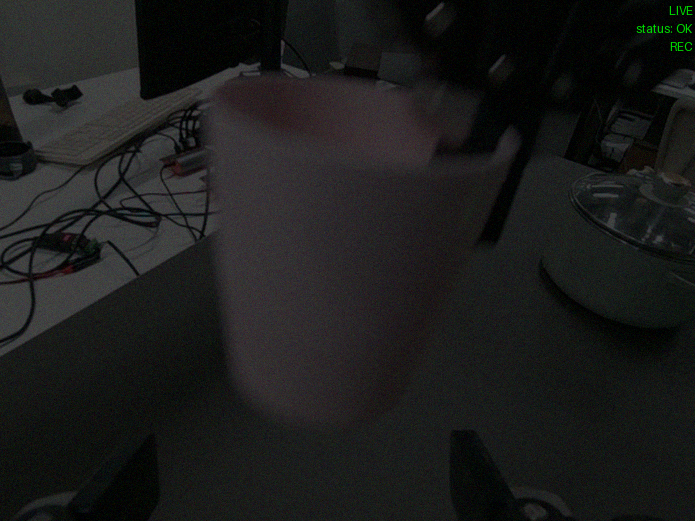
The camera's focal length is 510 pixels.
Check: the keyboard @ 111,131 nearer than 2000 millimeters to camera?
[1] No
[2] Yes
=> 2
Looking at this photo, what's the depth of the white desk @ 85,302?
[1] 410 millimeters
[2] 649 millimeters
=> 2
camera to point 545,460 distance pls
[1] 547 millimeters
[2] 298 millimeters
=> 1
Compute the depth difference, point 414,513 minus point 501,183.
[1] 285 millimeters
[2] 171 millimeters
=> 1
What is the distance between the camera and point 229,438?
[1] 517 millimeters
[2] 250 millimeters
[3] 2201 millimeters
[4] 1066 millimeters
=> 1
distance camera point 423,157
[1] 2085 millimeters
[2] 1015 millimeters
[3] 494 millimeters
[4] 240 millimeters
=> 4
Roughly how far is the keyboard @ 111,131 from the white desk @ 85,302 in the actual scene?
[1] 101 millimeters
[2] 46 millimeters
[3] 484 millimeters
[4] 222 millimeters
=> 3
